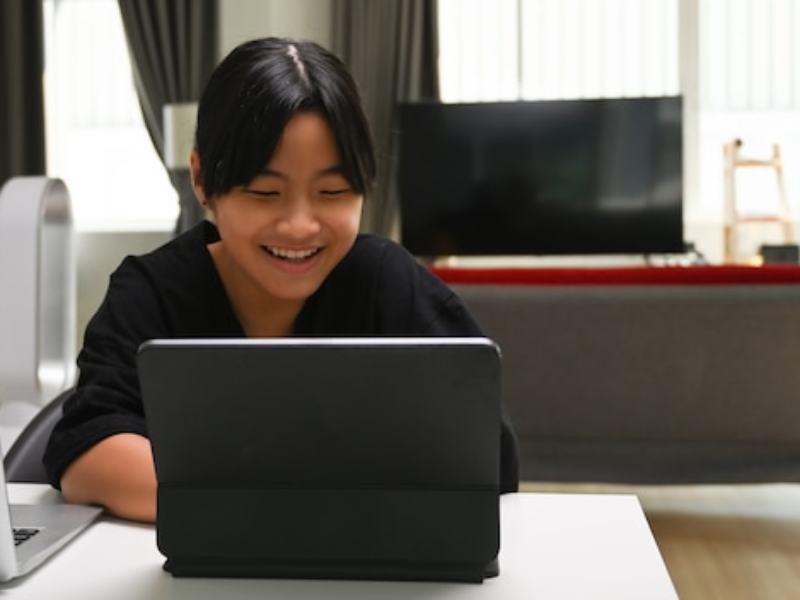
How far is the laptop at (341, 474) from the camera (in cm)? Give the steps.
Edge pixels: (154, 460), (499, 460)
Actual span: about 23.5 cm
Span in the image = 499 - 154 = 345 px
Focal length: about 1270 px
Depth = focal length * actual span / span in the image = 1270 * 23.5 / 345 = 86.5 cm
